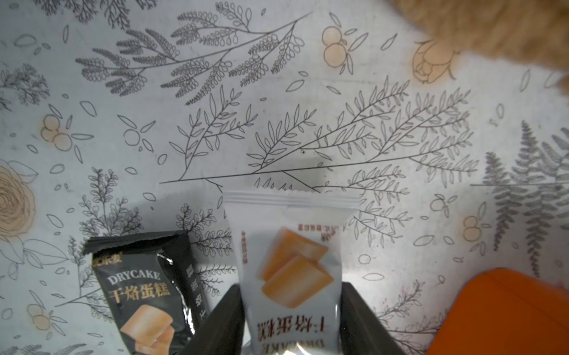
Looking through the gripper camera, what's the vertical distance between the gripper's aim line and the black packet near (143, 265)? Roughly is fine. Answer: Up by 1 centimetre.
Determine the left-right offset of the black packet near (143, 265) from the fingertips. Roughly is fine. Answer: Left by 7 centimetres.
Find the depth of the white packet near (291, 290). Roughly is fine. Answer: 8 centimetres.
